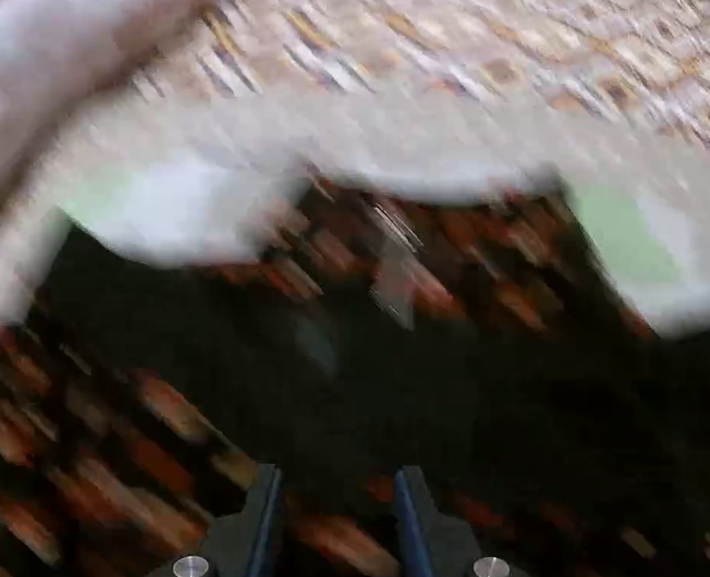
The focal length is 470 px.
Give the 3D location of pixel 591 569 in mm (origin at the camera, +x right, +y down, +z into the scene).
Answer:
(103, 114, 154)

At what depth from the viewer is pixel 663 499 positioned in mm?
166

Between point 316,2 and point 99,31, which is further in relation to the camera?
point 316,2

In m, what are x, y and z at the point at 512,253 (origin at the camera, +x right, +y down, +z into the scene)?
(0.085, -0.020, 0.245)

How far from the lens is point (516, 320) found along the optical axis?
22.1 cm

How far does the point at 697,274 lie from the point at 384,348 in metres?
0.23

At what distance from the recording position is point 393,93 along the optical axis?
404 mm

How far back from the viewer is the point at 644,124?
36.2cm

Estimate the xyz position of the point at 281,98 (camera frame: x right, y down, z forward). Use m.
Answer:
(-0.068, -0.184, 0.422)

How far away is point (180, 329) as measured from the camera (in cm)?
24.4

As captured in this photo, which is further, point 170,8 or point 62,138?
point 170,8

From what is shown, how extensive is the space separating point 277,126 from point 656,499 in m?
0.39

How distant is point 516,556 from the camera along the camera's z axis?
16.1cm

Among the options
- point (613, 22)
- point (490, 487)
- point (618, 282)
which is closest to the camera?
point (490, 487)

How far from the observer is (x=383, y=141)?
1.180ft

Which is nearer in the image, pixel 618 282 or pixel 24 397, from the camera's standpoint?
pixel 24 397

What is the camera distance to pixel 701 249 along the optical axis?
0.882 ft

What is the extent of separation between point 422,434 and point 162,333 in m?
0.15

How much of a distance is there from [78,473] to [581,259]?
0.947 ft

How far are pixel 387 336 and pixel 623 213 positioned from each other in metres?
0.20

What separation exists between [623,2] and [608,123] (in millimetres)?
437

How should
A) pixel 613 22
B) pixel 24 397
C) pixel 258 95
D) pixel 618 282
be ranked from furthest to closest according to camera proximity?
pixel 613 22
pixel 258 95
pixel 618 282
pixel 24 397

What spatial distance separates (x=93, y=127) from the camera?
1.504 feet
